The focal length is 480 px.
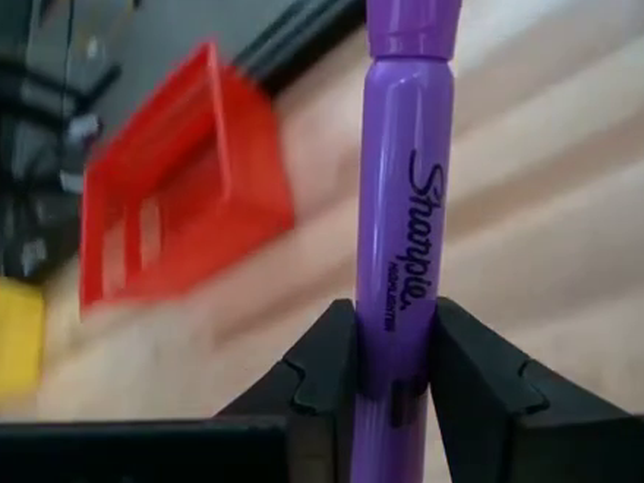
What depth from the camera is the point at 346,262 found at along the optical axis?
24.8 cm

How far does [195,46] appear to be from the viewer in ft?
7.304

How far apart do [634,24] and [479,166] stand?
80 millimetres

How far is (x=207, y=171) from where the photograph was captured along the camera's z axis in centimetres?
34.0

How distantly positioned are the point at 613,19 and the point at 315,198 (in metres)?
0.164

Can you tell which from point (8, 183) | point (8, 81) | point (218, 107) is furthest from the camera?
point (8, 81)

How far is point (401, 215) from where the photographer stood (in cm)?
8.9

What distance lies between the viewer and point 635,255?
6.35 inches

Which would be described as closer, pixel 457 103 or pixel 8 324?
pixel 457 103

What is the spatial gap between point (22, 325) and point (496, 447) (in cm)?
50.8

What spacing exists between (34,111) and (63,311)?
288.2cm

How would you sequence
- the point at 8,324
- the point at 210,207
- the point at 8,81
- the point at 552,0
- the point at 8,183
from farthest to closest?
the point at 8,81 > the point at 8,183 > the point at 8,324 > the point at 210,207 > the point at 552,0

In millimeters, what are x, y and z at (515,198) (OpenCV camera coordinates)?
(82, -18, 195)

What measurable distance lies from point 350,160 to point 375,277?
17.5 cm

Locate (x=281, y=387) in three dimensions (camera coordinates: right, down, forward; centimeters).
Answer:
(-0.6, 2.1, 6.8)

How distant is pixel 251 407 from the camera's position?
0.205ft

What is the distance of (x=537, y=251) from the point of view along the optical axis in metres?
0.185

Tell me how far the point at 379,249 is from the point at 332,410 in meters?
0.036

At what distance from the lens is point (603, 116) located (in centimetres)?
17.8

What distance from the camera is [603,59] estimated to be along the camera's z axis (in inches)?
7.19

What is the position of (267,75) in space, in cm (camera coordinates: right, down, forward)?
(-3.3, -10.0, 28.7)

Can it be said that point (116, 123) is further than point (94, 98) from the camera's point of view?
No

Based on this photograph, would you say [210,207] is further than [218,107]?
Yes
